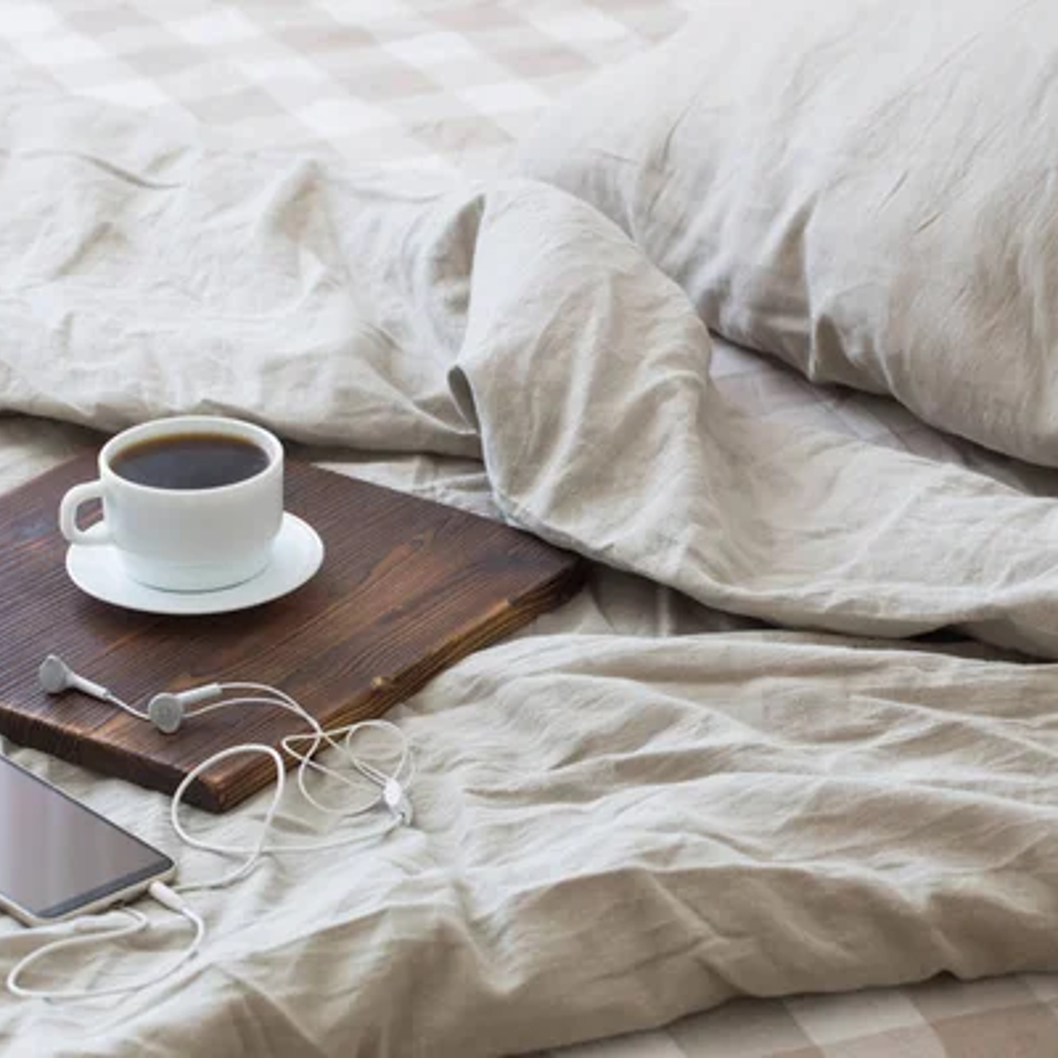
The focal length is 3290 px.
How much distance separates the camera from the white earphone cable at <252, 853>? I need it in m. around 1.4 m
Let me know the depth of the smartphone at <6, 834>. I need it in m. around 1.4 m
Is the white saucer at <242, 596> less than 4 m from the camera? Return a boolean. true
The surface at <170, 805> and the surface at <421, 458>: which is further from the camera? the surface at <421, 458>
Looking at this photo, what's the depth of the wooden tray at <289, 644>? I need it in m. around 1.6 m
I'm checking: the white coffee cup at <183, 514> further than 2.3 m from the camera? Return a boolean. false
